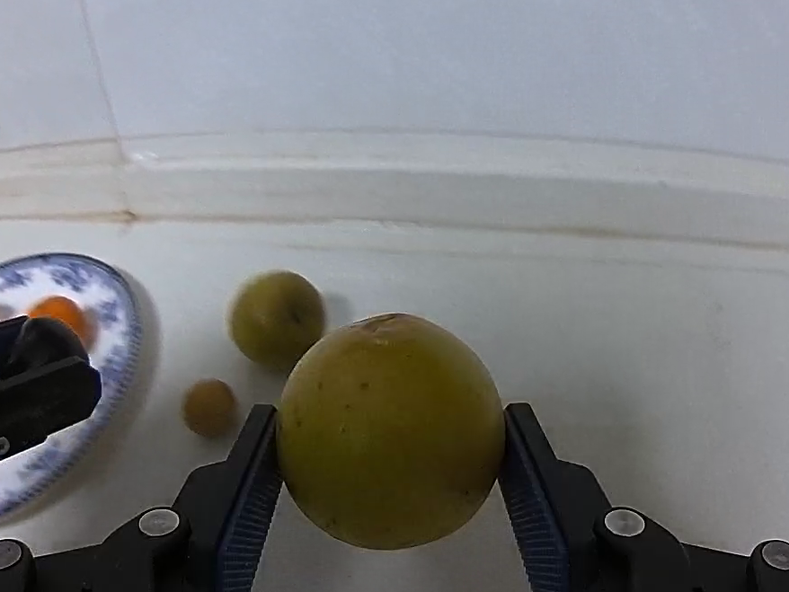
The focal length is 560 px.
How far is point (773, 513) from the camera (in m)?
0.192
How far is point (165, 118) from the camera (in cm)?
36.1
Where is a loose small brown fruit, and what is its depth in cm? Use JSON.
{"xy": [208, 407], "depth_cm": 23.7}
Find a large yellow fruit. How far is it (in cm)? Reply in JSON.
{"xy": [391, 431], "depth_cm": 9.3}
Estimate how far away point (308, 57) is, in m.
0.323
